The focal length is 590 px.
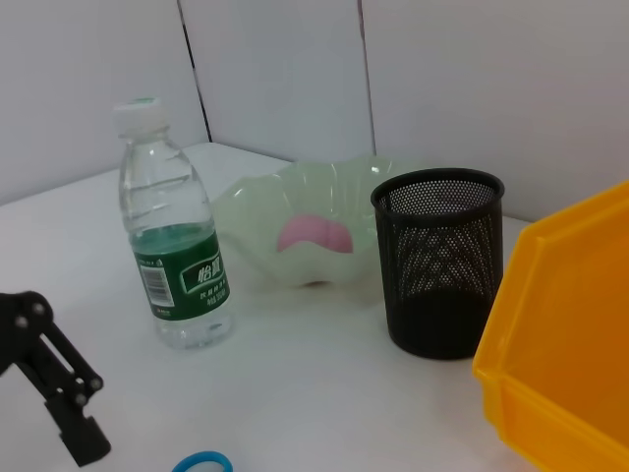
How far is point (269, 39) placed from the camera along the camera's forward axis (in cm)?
76.7

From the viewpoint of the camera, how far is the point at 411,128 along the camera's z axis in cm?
63.3

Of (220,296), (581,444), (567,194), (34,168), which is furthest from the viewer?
(34,168)

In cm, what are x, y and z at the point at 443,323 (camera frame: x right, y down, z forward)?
(7.7, 5.4, 37.6)

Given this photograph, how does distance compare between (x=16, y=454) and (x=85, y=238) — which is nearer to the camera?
(x=16, y=454)

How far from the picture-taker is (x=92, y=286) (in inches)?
21.97

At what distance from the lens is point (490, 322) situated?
0.279 m

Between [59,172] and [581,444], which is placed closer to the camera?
[581,444]

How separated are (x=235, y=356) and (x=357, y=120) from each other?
36.6cm

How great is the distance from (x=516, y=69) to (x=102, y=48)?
23.89 inches

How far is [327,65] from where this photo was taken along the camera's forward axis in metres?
0.700

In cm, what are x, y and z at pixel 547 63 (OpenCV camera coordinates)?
(18.4, -14.2, 48.8)

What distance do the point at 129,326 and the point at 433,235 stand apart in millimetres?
267

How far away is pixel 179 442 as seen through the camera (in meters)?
0.353

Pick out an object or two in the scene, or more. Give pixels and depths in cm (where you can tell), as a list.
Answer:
- black mesh pen holder [442,261]
- pink peach [314,236]: 48.2 cm
- green fruit plate [257,206]: 58.8 cm
- bottle [177,255]: 40.6 cm

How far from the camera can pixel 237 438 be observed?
350 mm

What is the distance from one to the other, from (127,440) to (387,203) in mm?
222

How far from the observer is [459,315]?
0.373 meters
